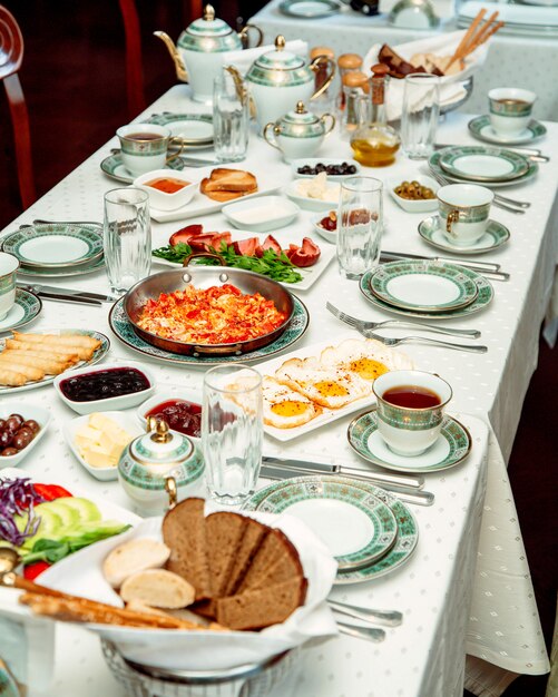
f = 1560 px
Input: Of the two, the napkin located at column 204, row 642 and the fork located at column 398, row 323, which is closest to the camera?
Output: the napkin
Input: Tell me the distance from the camera to the stacked plate located at column 346, row 521.
Output: 1.77 m
Input: How far back from the lens is the metal bowl located at column 206, row 282?
Output: 2.26 m
Input: what is distance of the knife located at column 344, row 471 to the camera
Output: 1.86 m
